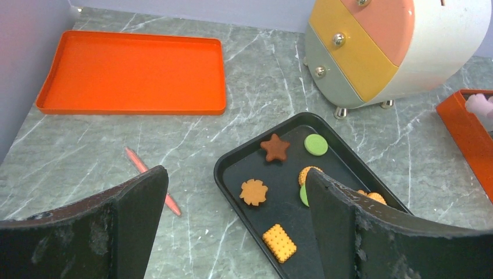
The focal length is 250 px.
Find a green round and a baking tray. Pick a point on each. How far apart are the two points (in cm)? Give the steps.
Green round: at (315, 142), depth ~ 46.9 cm
Baking tray: at (122, 72), depth ~ 49.1 cm
Difference in the image plane ~ 39.9 cm
Depth difference = 49.1 - 46.9 = 2.2 cm
Distance = sqrt(difference in the image plane**2 + depth difference**2) = sqrt(39.9**2 + 2.2**2) = 40.0 cm
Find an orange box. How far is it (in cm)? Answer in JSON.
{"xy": [470, 133], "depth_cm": 50.6}
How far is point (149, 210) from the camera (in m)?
0.121
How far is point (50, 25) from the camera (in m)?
0.496
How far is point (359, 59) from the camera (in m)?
0.407
